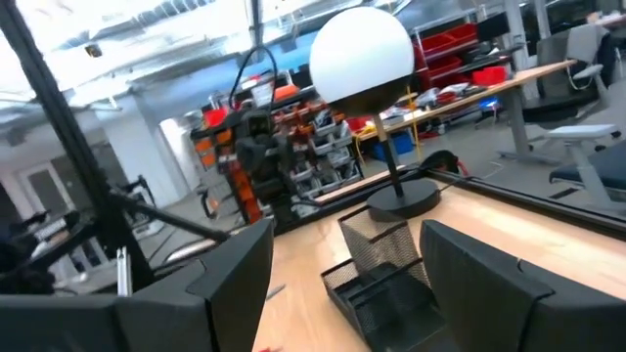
Measured from the camera, the organizer at pixel 377,269 is 1.2 ft away.
Measured from the camera, pixel 565,47 is 9.0 ft away.
Measured from the camera, pixel 47,191 is 14.8 ft away.
Measured from the camera, pixel 558,238 is 1.3 ft away.
Measured from the camera, pixel 228,265 is 0.2 ft away.
Measured from the camera, pixel 179,49 is 16.0 ft away.
